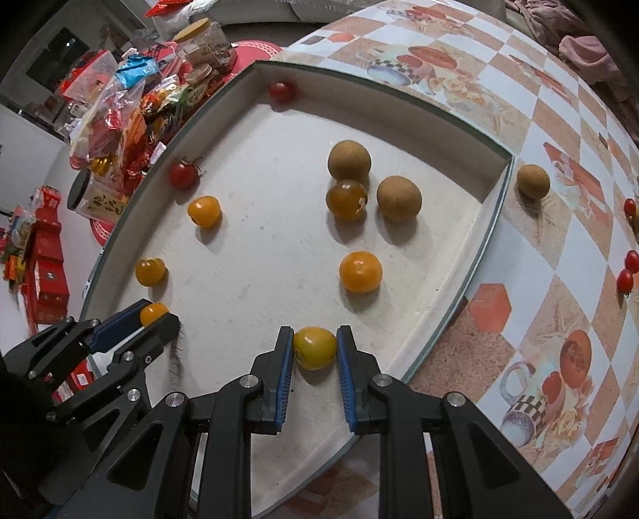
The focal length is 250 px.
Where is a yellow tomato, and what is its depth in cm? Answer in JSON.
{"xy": [314, 347], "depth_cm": 10.8}
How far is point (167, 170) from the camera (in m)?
0.156
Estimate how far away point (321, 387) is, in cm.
12.7
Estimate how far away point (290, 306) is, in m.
0.138
